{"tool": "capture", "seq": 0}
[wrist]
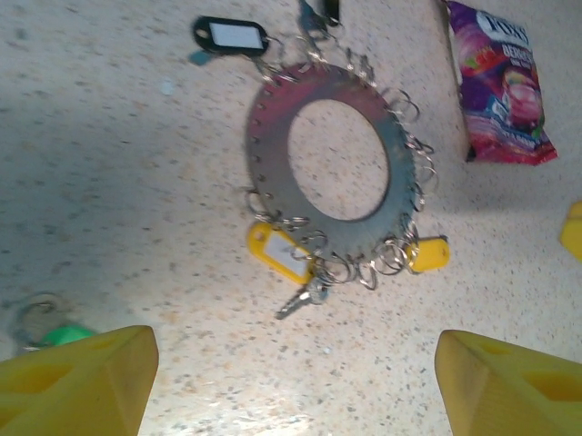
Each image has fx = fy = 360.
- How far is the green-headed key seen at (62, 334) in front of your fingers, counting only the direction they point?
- around 3.7 centimetres
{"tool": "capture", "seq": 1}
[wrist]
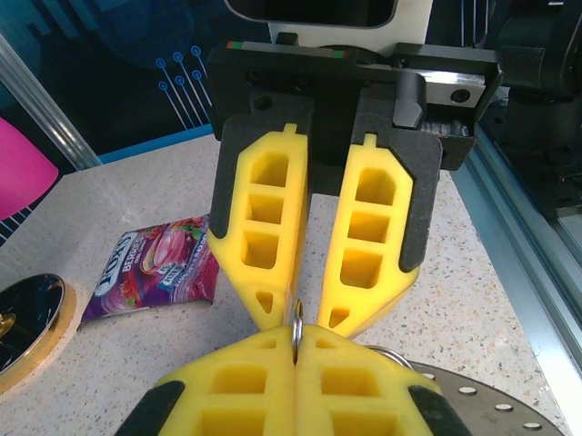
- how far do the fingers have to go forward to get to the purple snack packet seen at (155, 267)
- around 24.0 centimetres
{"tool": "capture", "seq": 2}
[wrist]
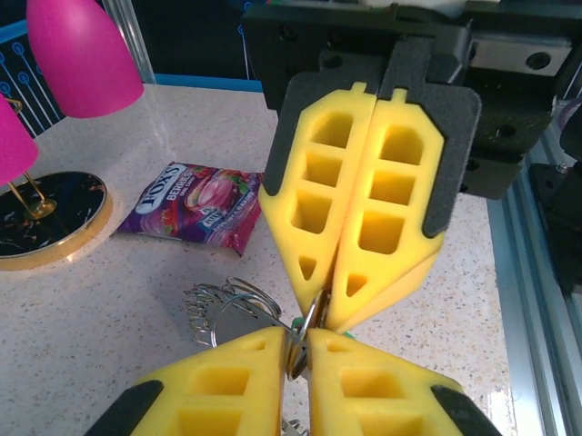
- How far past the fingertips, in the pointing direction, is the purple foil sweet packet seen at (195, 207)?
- around 29.0 centimetres
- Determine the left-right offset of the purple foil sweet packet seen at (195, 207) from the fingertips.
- left: 11.3 centimetres
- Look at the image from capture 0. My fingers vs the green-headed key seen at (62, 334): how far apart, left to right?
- left: 9.6 centimetres
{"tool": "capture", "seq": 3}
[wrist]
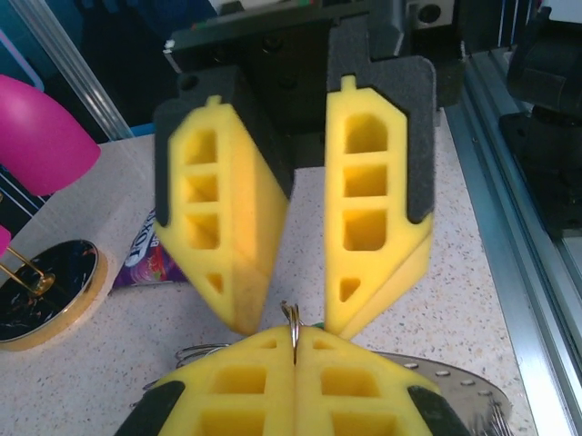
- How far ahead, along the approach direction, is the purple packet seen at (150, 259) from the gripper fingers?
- around 27.2 centimetres
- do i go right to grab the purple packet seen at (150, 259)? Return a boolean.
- false
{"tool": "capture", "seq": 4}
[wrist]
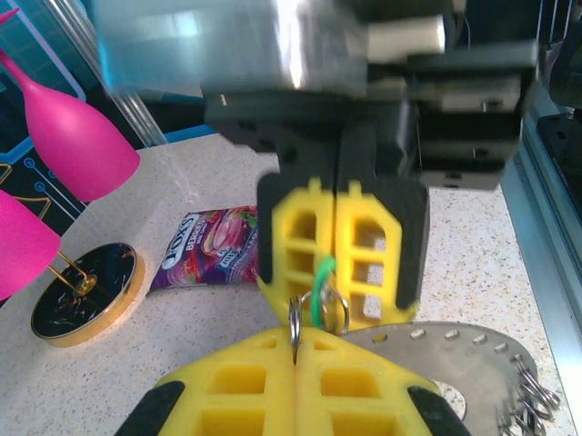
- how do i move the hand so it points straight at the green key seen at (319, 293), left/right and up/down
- right: 0.7 centimetres, then up: 0.3 centimetres
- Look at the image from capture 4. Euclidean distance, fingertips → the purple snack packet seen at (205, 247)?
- around 35.2 centimetres
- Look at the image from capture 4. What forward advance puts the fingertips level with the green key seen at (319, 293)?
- around 1.9 centimetres
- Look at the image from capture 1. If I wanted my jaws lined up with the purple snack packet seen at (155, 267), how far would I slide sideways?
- left: 15.0 centimetres
